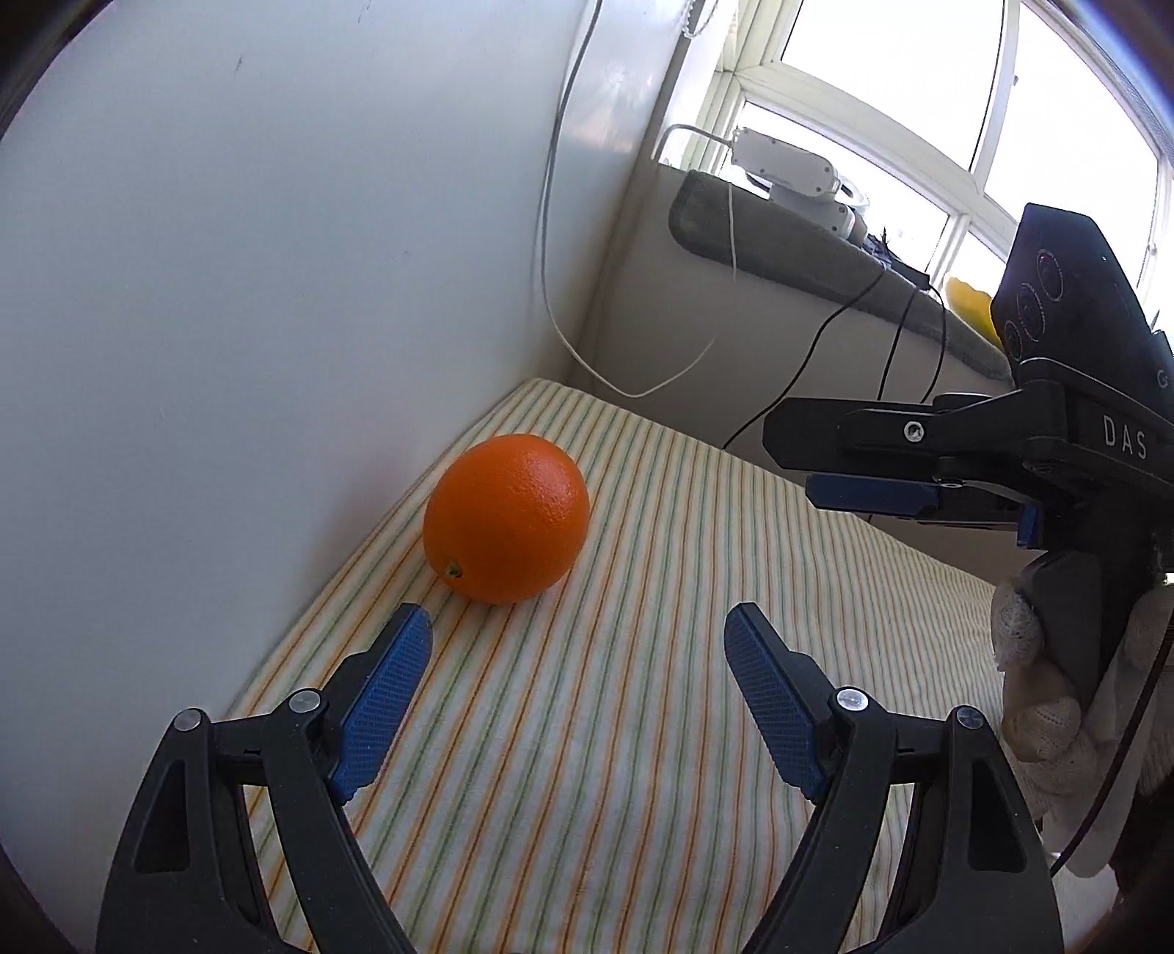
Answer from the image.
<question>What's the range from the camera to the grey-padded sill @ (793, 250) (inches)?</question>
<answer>It's about 14 in away.</answer>
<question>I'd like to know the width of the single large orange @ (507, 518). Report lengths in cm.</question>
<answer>6 cm</answer>
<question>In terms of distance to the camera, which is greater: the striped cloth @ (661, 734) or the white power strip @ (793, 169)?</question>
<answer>The white power strip is further.</answer>
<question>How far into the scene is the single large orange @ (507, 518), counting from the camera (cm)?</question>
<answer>The camera is 15 cm from the single large orange @ (507, 518).</answer>
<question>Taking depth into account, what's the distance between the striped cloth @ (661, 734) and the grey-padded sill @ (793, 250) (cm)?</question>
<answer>Best guess: 41 cm.</answer>
